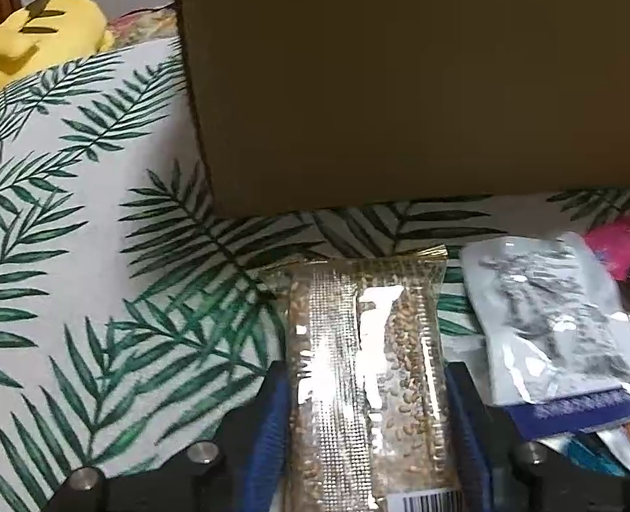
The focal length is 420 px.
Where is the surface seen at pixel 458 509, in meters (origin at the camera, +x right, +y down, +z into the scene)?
(0.034, 0.063, 0.084)

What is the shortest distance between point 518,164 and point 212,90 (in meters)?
0.134

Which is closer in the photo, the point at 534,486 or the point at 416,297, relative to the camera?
the point at 534,486

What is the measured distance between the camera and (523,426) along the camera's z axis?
0.105m

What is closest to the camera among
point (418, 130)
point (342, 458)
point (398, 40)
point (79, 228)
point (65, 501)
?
point (65, 501)

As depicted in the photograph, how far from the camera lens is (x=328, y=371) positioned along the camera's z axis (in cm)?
10.5

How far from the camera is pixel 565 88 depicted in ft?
0.435

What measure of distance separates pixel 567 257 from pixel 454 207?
57 millimetres

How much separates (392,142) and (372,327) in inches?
2.98

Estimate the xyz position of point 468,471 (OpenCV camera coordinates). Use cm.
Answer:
(3.2, 4.8, 7.8)

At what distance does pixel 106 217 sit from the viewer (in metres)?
0.177

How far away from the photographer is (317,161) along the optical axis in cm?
15.5

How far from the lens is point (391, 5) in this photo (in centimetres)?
10.4

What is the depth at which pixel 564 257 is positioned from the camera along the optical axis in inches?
5.76

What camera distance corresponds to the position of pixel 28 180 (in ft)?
0.641

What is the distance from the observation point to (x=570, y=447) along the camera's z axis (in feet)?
0.325

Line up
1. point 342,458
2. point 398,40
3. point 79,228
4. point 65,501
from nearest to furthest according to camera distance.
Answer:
point 65,501 → point 342,458 → point 398,40 → point 79,228

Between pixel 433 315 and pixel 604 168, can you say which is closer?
pixel 433 315

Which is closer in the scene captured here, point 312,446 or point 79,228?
point 312,446

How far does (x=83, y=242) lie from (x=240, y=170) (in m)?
0.083

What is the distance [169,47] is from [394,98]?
0.240m

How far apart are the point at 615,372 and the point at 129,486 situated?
0.479 ft

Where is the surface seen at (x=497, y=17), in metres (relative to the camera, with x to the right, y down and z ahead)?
(0.055, -0.077, 0.107)
